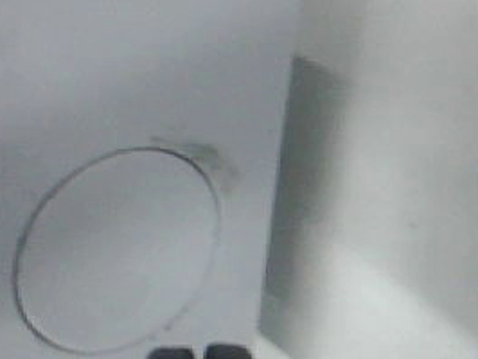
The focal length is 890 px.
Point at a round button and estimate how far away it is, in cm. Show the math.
Pixel: (119, 252)
Endpoints: (67, 353), (169, 149)
Apparent size = √((169 − 67)² + (353 − 149)²) = 228 px
Real size ≈ 3.5 cm
Depth = focal length × real size / apparent size = 890 × 3.5 / 228 = 13.7 cm
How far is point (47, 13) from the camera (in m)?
0.12
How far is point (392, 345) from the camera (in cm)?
15.4
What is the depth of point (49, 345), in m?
0.14
